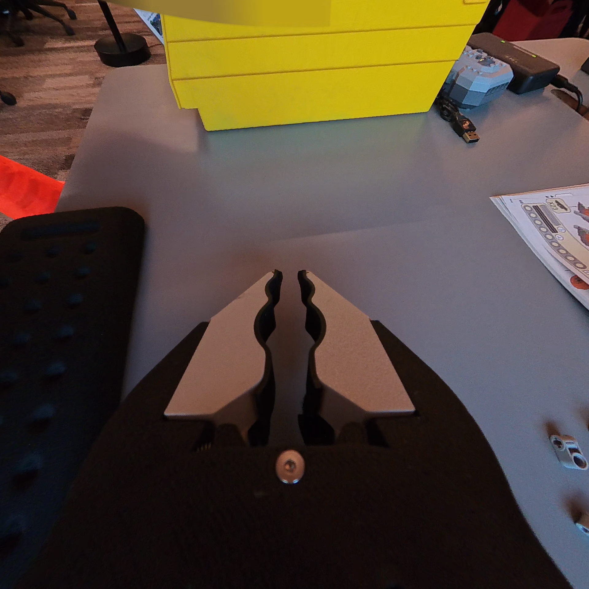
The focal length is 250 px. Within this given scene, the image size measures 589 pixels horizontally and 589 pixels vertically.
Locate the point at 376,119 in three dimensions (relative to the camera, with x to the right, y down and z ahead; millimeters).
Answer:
(97, -207, 292)

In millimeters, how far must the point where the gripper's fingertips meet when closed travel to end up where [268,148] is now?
182

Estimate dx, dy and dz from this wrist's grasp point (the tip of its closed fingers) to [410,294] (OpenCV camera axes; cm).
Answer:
(8.8, 1.3, 2.9)

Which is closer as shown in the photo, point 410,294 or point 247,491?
point 247,491

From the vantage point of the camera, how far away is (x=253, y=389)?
70 millimetres

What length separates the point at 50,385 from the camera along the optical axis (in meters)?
0.131

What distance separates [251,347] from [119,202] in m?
0.224

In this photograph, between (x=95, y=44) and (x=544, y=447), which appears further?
(x=95, y=44)

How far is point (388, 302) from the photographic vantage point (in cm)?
17.9

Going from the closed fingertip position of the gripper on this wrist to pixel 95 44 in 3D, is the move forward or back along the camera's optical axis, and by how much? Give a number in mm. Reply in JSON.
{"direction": "forward", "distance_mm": 1686}

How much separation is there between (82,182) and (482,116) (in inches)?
17.48

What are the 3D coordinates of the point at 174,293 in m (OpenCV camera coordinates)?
(-0.088, -0.001, 0.180)

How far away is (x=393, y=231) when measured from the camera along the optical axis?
21.1 cm

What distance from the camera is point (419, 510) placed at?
44 mm

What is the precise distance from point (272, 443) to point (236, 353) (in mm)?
84

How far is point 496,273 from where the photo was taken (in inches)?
7.53

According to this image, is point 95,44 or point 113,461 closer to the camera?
point 113,461

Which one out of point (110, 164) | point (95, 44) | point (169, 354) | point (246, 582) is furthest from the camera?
point (95, 44)

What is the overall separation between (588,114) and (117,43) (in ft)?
9.195

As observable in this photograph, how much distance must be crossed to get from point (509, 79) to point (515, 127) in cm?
5.3

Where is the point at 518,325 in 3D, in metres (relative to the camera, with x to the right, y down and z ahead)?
(0.155, 0.021, 0.171)

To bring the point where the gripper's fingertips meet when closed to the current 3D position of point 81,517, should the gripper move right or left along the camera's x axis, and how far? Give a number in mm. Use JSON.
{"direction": "left", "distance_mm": 38}

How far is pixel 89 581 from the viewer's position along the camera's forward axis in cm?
3.7

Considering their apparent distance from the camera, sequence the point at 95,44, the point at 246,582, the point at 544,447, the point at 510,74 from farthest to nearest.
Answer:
1. the point at 95,44
2. the point at 510,74
3. the point at 544,447
4. the point at 246,582

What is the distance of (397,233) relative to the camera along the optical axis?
0.688ft

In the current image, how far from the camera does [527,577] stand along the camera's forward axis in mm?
39

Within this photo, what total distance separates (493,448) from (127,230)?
0.278 metres
